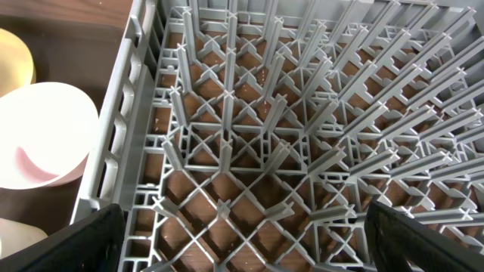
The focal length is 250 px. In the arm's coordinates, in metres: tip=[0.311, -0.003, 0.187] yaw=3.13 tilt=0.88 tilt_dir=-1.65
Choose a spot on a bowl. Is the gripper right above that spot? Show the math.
Bowl: pixel (49, 118)
Going straight down, the gripper lands at: (225, 241)
Gap right in the picture ≈ -0.215 m
Gap up in the picture ≈ 0.131 m
Picture right, in the arm's axes = (cos(yaw), sin(yaw)) = (cos(3.13), sin(3.13)) = (-1.000, 0.012)
Picture up, in the arm's axes = (-sin(yaw), cos(yaw)) = (-0.012, -1.000)
Move = gap right × picture right + gap up × picture up = -0.215 × (-1.000, 0.012) + 0.131 × (-0.012, -1.000) = (0.213, -0.134) m
Target = tip + move = (0.311, -0.003) + (0.213, -0.134) = (0.524, -0.137) m
Distance to move = √(0.213² + (-0.134)²) = 0.252 m
Lined up (within 0.02 m)? 0.252 ≥ 0.02, so no
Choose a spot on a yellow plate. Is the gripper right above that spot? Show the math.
Yellow plate: pixel (17, 70)
Going straight down, the gripper lands at: (225, 241)
Gap right in the picture ≈ -0.286 m
Gap up in the picture ≈ 0.207 m
Picture right, in the arm's axes = (cos(yaw), sin(yaw)) = (cos(3.13), sin(3.13)) = (-1.000, 0.012)
Picture up, in the arm's axes = (-sin(yaw), cos(yaw)) = (-0.012, -1.000)
Move = gap right × picture right + gap up × picture up = -0.286 × (-1.000, 0.012) + 0.207 × (-0.012, -1.000) = (0.284, -0.210) m
Target = tip + move = (0.311, -0.003) + (0.284, -0.210) = (0.595, -0.213) m
Distance to move = √(0.284² + (-0.210)²) = 0.353 m
Lined up (within 0.02 m)? 0.353 ≥ 0.02, so no
